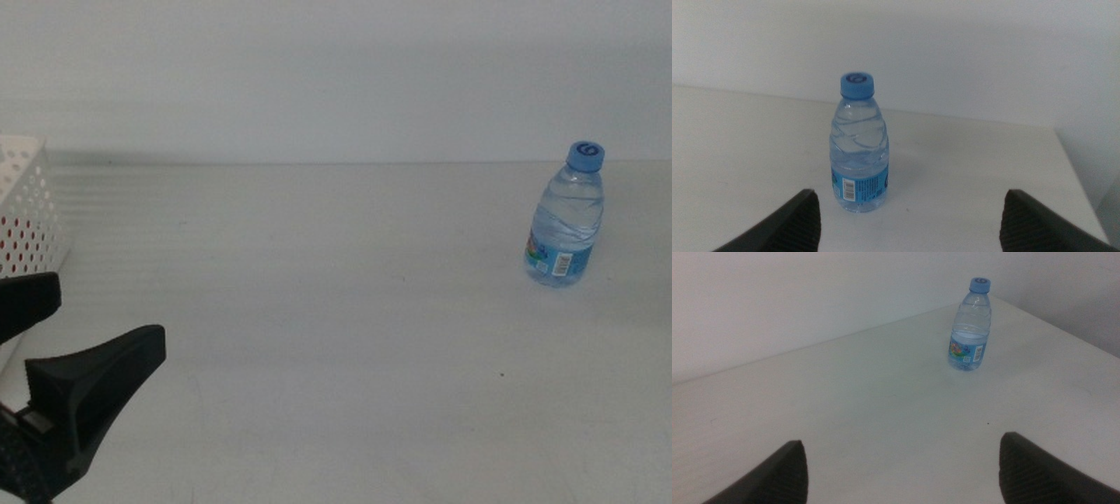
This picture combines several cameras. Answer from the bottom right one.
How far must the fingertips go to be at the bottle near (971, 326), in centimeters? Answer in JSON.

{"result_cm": 44.5}

